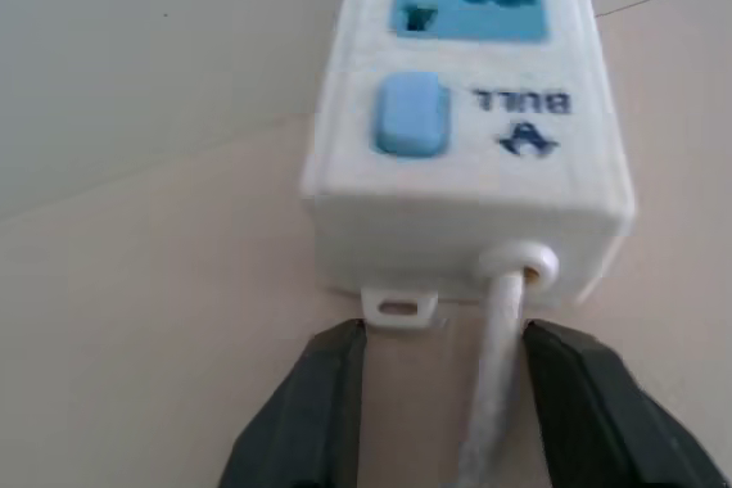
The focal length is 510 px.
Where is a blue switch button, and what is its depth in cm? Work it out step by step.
Position in the image: (411, 113)
Endpoints: (375, 114), (448, 116)
Apparent size = √((448 - 375)² + (116 - 114)²) = 73 px
Real size ≈ 1.3 cm
Distance = focal length · real size / apparent size = 510 · 1.3 / 73 = 9.1 cm
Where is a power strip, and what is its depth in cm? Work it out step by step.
Position in the image: (468, 144)
Endpoints: (310, 148), (623, 148)
Apparent size = 623 - 310 = 313 px
Real size ≈ 5.4 cm
Distance = focal length · real size / apparent size = 510 · 5.4 / 313 = 8.8 cm
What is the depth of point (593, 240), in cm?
8.5
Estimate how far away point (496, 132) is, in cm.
8.7
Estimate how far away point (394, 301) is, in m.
0.102
